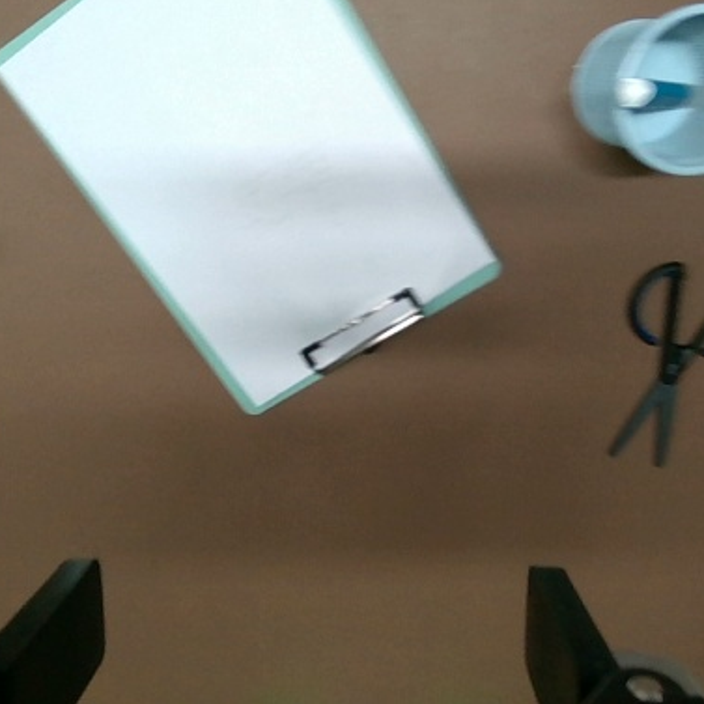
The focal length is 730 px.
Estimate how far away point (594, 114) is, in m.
0.46
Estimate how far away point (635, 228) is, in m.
0.51
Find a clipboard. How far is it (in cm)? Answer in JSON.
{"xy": [208, 88], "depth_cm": 48.5}
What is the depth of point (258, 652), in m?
0.64
